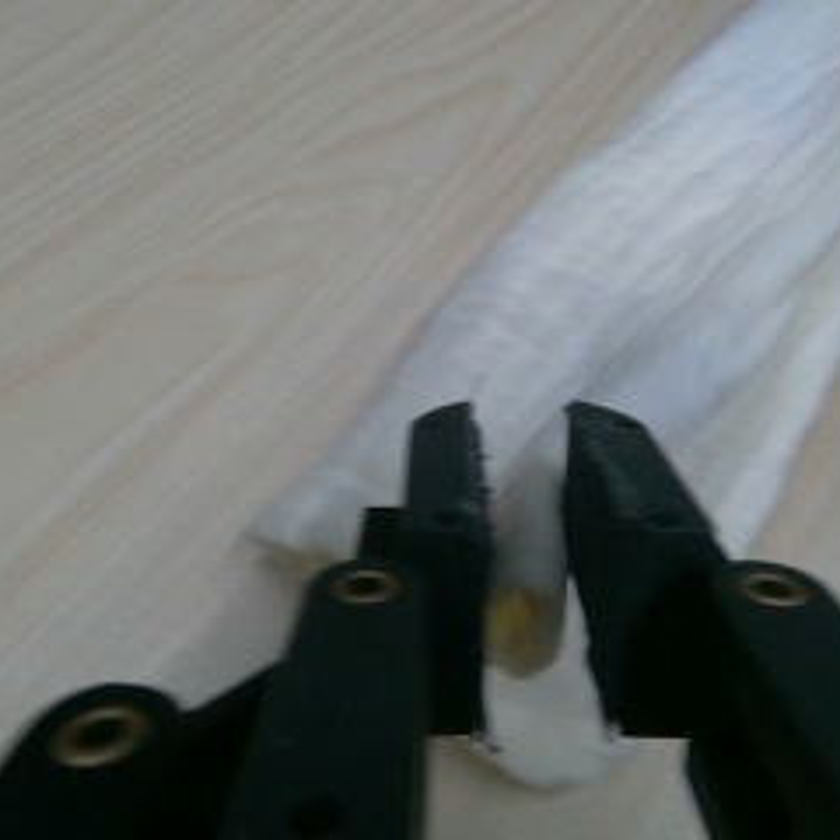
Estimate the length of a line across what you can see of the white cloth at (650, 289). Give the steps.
Real size ≈ 8.7 cm
Edges: (543, 198), (807, 423)
Size in the image = √((807 − 543)² + (423 − 198)²) = 347 px
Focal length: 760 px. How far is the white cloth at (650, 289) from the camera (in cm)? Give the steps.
Depth = focal length × real size / size in the image = 760 × 8.7 / 347 = 19.1 cm
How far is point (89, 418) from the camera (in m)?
0.17
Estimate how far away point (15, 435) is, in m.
0.17
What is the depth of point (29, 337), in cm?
18.2
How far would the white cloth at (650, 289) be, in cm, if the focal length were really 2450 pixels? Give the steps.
Depth = focal length × real size / size in the image = 2450 × 8.7 / 347 = 61.4 cm
